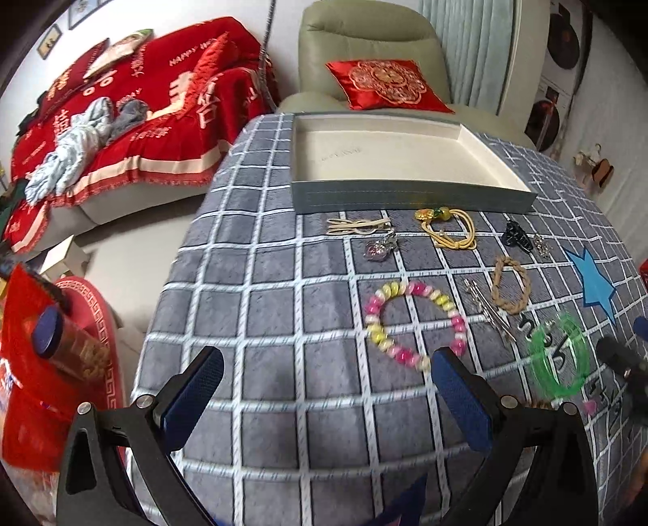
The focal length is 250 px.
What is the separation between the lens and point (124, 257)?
0.923 metres

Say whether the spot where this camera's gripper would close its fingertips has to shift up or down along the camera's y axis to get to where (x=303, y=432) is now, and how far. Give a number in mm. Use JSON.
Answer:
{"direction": "down", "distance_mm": 52}

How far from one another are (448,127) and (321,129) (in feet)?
0.712

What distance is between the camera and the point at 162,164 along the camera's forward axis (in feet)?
2.372

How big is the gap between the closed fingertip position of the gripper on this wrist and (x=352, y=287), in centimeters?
5.5

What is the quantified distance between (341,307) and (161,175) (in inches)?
38.08

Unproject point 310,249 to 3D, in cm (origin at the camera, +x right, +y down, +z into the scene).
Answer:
(-1.3, -2.2, 19.8)

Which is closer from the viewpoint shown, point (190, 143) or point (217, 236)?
point (217, 236)

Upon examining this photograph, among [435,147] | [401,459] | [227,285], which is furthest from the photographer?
[435,147]

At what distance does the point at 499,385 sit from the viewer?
0.417 feet

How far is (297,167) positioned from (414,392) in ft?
0.813

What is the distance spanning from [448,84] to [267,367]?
4.899ft

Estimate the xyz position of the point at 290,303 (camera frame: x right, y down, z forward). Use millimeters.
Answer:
(-25, 18, 169)

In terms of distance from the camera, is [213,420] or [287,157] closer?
[213,420]

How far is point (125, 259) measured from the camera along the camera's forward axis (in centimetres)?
91.3

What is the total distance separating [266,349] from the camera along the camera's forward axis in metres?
0.150

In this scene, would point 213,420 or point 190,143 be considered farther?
point 190,143

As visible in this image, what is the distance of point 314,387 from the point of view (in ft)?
0.445

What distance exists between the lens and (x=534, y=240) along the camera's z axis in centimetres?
20.6

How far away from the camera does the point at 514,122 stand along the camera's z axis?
2.869ft

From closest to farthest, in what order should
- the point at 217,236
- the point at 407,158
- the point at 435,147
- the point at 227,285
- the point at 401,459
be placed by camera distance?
1. the point at 401,459
2. the point at 227,285
3. the point at 217,236
4. the point at 407,158
5. the point at 435,147

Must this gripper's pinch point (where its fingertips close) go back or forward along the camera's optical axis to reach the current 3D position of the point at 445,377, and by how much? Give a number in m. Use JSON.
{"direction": "back", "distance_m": 0.040}

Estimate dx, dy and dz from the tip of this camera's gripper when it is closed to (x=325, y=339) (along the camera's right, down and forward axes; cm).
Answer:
(-0.1, 0.4, 2.3)

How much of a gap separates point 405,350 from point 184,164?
3.120 ft

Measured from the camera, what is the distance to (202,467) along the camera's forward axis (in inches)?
3.99

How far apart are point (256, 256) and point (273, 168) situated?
0.140m

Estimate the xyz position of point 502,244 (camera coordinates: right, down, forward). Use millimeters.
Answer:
(176, -33, 204)
